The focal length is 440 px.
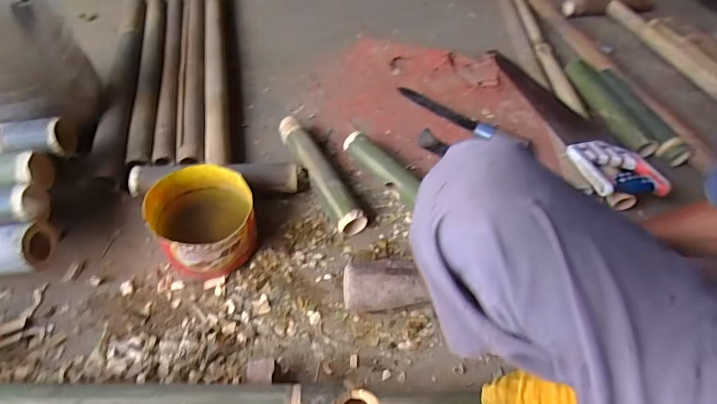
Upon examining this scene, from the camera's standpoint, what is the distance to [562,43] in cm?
108.6

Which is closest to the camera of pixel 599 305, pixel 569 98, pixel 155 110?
pixel 599 305

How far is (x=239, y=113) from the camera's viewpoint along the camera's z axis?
879 mm

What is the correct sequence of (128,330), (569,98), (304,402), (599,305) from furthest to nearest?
(569,98) > (128,330) > (304,402) > (599,305)

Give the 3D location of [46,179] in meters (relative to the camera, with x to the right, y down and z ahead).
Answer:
(-0.454, -0.032, 0.637)

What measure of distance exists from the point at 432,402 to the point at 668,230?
308 mm

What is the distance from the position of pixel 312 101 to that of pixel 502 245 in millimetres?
736

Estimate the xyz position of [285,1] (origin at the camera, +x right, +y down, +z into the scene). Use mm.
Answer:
(-219, -602, 1329)

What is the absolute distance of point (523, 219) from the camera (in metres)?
0.260

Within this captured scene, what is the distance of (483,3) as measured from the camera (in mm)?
1193

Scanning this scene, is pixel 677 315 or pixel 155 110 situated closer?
pixel 677 315

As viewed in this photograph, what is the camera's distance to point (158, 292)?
0.650 m

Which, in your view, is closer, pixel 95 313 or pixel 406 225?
pixel 95 313

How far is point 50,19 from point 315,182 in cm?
48.0

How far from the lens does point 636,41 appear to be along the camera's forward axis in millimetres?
1116

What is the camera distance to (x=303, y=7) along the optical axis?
1.370 meters

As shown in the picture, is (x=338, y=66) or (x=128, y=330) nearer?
(x=128, y=330)

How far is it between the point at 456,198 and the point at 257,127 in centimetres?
66.9

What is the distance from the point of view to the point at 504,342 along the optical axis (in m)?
0.313

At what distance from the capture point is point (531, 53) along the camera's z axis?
101.0 centimetres

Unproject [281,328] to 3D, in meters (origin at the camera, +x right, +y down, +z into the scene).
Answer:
(-0.110, 0.180, 0.632)

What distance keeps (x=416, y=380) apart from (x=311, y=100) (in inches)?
23.36

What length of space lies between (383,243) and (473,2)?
80.9 centimetres
